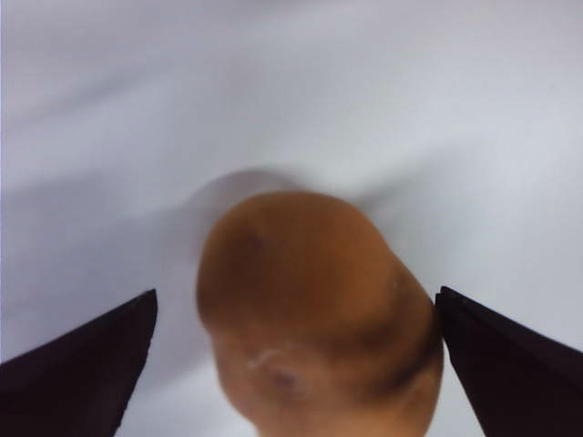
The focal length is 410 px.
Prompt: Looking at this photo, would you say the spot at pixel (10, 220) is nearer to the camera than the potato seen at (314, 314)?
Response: nope

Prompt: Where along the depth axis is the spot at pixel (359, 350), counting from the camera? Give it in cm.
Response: Roughly 10.1 cm.

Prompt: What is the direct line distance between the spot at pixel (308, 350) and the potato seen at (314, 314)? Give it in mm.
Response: About 9 mm apart.

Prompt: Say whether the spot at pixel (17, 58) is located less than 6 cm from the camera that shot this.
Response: nope

